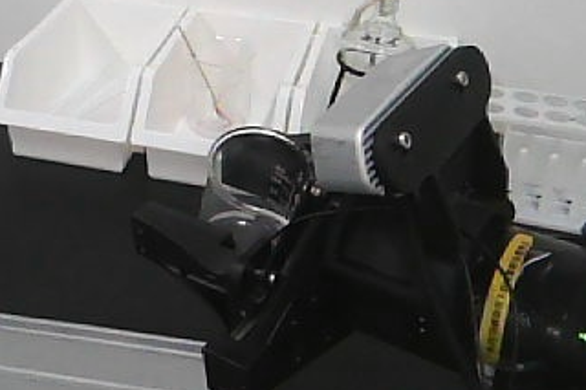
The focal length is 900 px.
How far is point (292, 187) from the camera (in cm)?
40.2
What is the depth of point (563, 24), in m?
0.99
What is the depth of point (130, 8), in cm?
112.6
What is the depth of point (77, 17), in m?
1.12
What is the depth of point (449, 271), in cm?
30.7
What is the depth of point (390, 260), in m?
0.32
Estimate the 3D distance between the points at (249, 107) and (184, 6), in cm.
14.9
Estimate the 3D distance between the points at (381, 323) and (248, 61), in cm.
73.6
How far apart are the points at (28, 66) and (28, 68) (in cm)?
0.2
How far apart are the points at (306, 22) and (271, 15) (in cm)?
4.2
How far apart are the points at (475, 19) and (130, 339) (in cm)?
54.0
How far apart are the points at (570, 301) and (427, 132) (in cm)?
7.1
